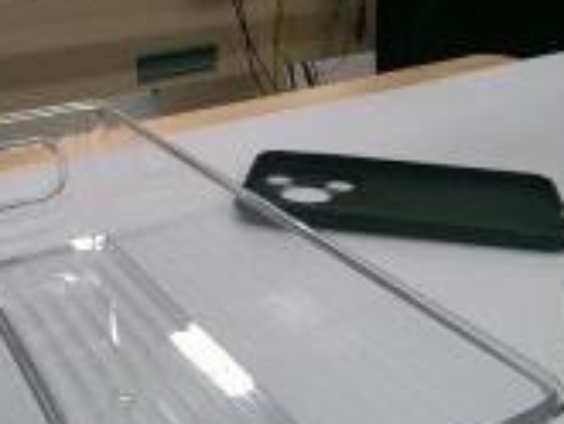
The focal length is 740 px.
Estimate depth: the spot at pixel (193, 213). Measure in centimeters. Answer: about 28.7 cm
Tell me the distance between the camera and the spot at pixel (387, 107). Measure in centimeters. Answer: about 60.0 cm
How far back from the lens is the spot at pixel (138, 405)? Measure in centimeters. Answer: about 26.0 cm
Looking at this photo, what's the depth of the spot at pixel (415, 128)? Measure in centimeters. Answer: about 55.5 cm
